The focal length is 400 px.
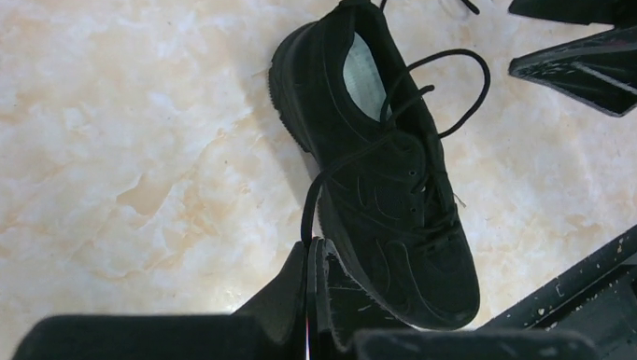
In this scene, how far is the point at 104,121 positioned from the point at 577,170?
481 mm

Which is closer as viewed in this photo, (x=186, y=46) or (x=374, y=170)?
(x=374, y=170)

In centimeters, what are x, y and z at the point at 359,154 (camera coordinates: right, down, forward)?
(2.8, -1.8, 28.4)

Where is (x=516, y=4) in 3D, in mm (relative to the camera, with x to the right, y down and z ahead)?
(143, -128, 298)

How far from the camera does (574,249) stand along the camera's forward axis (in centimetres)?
44.1

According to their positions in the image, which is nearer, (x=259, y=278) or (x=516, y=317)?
(x=259, y=278)

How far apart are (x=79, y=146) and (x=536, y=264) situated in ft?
1.461

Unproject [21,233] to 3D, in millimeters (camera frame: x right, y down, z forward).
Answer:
(-217, 39, 288)

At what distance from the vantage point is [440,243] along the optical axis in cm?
30.6

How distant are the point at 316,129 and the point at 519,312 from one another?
298mm

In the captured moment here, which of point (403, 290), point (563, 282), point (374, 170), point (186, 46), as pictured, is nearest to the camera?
point (374, 170)

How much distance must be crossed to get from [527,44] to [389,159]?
28.3cm

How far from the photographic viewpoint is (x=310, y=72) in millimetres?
291

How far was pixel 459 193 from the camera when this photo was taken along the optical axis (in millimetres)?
404

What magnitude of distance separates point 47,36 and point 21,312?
8.17 inches

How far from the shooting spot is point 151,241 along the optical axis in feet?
1.031

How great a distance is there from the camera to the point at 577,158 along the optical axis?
0.456m

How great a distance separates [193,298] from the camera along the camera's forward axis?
1.046 feet

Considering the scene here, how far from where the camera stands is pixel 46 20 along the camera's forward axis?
0.309 metres

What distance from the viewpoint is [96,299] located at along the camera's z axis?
0.298 meters

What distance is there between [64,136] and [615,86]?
1.279 ft

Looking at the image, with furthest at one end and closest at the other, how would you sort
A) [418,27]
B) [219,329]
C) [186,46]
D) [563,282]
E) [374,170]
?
[563,282] → [418,27] → [186,46] → [374,170] → [219,329]

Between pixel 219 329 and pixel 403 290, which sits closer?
pixel 219 329
